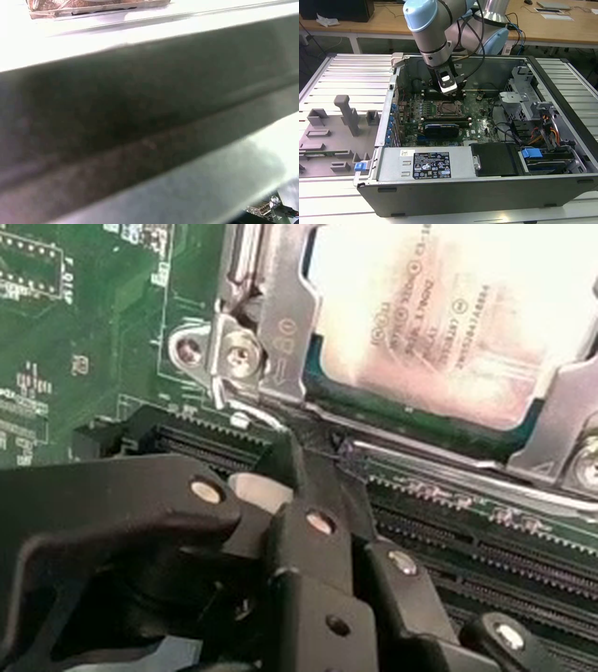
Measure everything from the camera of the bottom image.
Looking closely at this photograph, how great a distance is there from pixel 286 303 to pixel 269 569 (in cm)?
5.5

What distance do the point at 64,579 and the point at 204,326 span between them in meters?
0.077

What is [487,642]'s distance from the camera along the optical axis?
4.45 inches

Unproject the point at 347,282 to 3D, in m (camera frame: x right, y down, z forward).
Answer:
(0.008, -0.028, 0.134)

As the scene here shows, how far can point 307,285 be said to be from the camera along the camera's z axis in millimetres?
137

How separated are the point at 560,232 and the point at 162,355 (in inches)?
3.16

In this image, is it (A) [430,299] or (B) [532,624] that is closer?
(A) [430,299]

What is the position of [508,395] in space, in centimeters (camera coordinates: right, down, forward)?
(3.6, -0.9, 13.5)

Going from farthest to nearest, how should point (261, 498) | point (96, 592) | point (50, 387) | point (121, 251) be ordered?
point (50, 387)
point (121, 251)
point (261, 498)
point (96, 592)

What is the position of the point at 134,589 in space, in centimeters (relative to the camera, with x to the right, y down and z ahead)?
(-2.3, 2.0, 10.5)

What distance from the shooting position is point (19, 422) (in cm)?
18.0

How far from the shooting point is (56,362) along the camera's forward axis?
0.555 feet

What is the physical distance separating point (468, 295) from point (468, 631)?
55 millimetres

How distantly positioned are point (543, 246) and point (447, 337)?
21 millimetres

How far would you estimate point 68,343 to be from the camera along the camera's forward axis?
0.545 ft

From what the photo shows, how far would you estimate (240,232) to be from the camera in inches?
5.42

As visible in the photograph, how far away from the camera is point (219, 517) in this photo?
0.350 ft

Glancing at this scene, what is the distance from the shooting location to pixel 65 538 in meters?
0.085

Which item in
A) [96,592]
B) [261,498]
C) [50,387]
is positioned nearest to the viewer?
[96,592]

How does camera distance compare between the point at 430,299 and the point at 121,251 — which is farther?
the point at 121,251

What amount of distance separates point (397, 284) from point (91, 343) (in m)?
0.070

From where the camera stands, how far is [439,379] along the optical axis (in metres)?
0.138

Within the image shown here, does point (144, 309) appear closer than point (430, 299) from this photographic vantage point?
No
